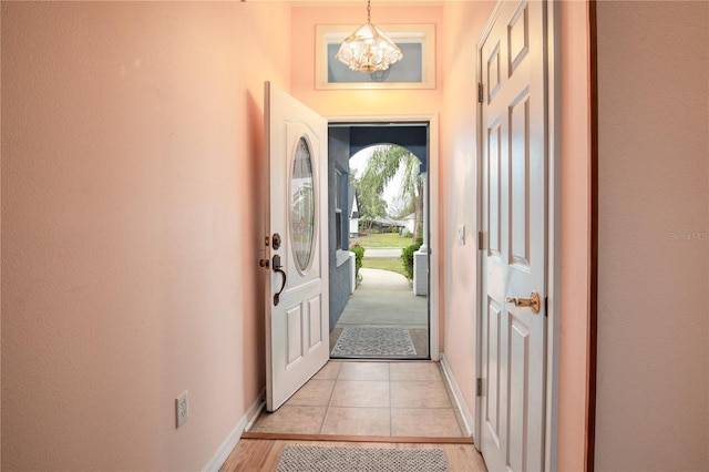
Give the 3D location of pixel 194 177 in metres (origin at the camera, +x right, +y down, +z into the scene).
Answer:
(-0.68, -0.25, 1.58)

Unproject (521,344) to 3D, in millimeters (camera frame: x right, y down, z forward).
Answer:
(586, 380, 1312)

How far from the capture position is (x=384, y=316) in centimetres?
493

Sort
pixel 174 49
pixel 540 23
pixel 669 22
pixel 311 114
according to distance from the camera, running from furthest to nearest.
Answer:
pixel 311 114
pixel 174 49
pixel 540 23
pixel 669 22

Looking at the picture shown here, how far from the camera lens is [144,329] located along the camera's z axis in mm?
1235

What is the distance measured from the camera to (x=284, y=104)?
2.38 m

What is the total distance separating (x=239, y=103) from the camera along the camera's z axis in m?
2.07

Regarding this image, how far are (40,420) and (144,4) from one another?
126 centimetres

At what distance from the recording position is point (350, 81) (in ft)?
10.2

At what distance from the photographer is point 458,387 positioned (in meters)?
2.41

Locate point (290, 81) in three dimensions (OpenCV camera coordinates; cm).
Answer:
(-53, -128, 308)

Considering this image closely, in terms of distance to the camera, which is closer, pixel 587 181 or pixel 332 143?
pixel 587 181

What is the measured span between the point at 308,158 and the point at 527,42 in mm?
1794

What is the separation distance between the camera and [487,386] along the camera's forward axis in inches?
69.1

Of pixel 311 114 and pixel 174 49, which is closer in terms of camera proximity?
pixel 174 49

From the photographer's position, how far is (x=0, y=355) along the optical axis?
0.78m

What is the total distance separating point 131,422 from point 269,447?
962 mm

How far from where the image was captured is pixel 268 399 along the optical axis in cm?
228

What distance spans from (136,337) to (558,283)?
1290 millimetres

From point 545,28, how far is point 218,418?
203 centimetres

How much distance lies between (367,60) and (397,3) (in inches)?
32.8

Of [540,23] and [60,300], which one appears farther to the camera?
[540,23]

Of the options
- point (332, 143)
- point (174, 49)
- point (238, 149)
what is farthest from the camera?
point (332, 143)
